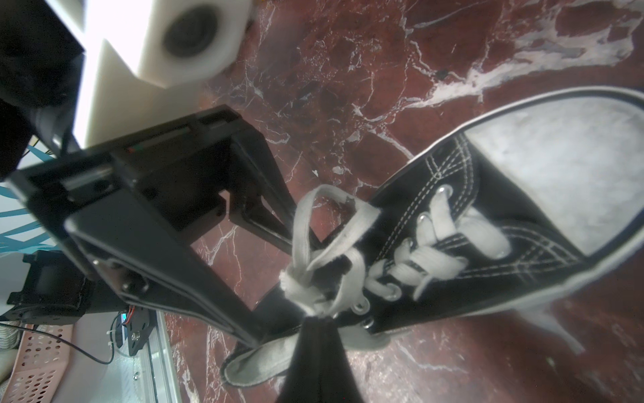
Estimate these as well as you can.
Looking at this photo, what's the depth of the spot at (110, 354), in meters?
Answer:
The spot at (110, 354) sits 0.408 meters from the camera.
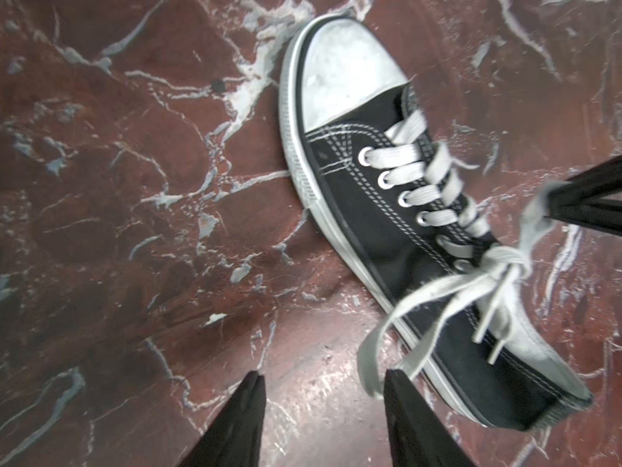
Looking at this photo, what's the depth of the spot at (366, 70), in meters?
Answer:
The spot at (366, 70) sits 0.139 meters from the camera.
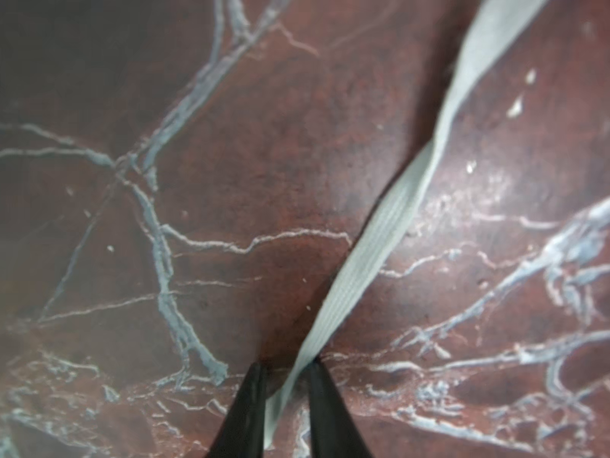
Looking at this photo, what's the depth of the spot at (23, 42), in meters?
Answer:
The spot at (23, 42) sits 0.062 meters from the camera.
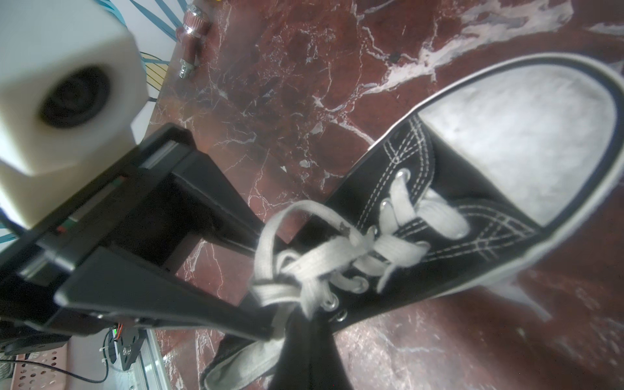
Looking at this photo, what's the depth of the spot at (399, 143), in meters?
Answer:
The spot at (399, 143) sits 0.122 meters from the camera.
